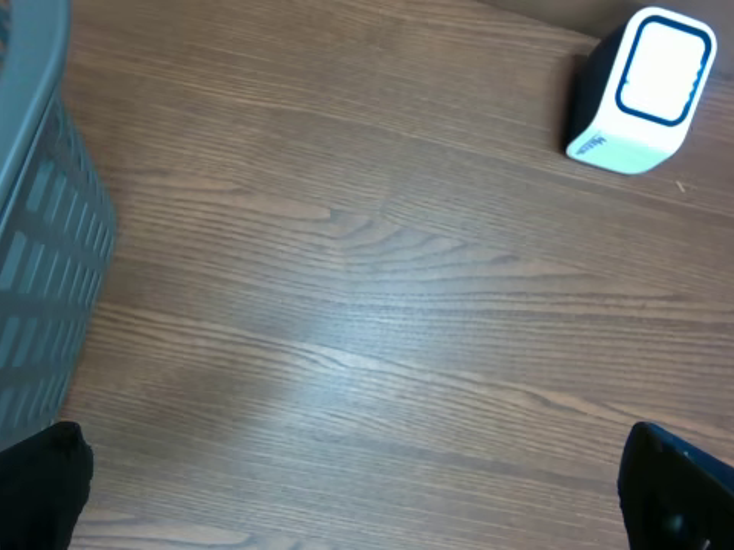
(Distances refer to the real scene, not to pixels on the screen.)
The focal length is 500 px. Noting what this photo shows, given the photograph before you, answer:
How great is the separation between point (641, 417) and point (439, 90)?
0.37 m

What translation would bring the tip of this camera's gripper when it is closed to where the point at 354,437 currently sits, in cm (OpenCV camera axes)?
(-0.4, 10.8, 33.6)

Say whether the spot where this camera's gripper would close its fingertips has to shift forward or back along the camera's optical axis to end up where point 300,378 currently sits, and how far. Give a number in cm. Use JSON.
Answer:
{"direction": "forward", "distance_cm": 33.4}

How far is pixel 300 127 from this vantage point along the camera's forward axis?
460mm

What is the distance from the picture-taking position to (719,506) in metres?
0.07

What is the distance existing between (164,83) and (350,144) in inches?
7.05

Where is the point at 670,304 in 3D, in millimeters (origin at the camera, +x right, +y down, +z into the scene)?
(303, 30, 516)

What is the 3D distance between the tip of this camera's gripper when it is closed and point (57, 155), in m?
0.22

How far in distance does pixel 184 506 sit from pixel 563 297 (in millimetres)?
390

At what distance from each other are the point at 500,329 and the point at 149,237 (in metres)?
0.33

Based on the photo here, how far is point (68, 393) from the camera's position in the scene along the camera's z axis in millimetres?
386

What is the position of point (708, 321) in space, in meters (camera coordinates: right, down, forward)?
(0.345, 0.047, 0.523)

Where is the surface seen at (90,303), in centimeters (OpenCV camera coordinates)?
(-21.1, 2.2, 36.5)

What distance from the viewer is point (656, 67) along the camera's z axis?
0.46 m

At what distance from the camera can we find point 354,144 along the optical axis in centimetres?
46.9

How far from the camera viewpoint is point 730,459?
1.661 feet

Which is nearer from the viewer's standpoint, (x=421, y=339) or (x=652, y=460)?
(x=652, y=460)

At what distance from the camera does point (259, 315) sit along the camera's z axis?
0.43 m

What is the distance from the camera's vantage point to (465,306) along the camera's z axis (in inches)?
18.49

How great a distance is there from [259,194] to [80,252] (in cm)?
17.2

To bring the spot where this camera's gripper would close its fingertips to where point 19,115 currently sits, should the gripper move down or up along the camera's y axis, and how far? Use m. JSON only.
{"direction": "up", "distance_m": 0.086}

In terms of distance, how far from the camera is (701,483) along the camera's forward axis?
0.07m

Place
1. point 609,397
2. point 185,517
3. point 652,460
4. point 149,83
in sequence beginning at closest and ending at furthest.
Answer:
1. point 652,460
2. point 185,517
3. point 149,83
4. point 609,397

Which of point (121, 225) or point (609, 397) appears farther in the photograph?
point (609, 397)

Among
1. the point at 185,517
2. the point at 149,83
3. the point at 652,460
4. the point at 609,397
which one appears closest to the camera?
the point at 652,460

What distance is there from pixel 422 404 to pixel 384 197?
0.19 metres

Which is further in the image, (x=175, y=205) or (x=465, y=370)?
(x=465, y=370)
